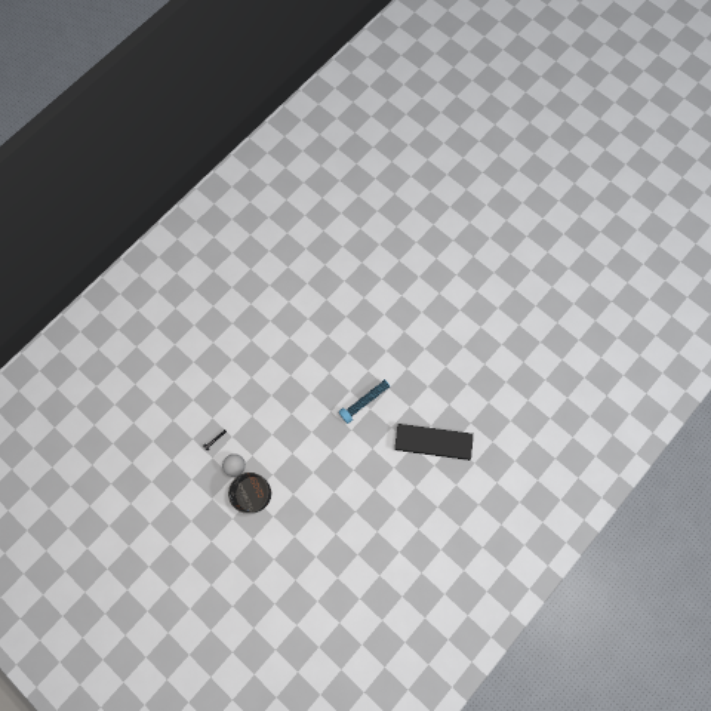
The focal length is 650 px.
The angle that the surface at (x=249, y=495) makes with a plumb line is 90 degrees.
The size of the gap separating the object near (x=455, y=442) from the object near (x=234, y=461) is 8.9 in.
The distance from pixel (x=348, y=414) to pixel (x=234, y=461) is 7.2 in.
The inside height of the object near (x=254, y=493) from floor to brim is 1.5 in.
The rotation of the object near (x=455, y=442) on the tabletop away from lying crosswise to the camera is 8 degrees.
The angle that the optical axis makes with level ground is 75 degrees.
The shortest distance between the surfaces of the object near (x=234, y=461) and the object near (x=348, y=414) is 6.2 in.
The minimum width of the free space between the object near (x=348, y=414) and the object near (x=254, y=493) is 5.7 in.
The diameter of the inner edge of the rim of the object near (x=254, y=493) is 2.2 in.
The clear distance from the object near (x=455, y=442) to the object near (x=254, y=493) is 7.6 in.
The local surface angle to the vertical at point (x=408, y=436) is 90 degrees.
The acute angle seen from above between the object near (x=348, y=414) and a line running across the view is 38 degrees.
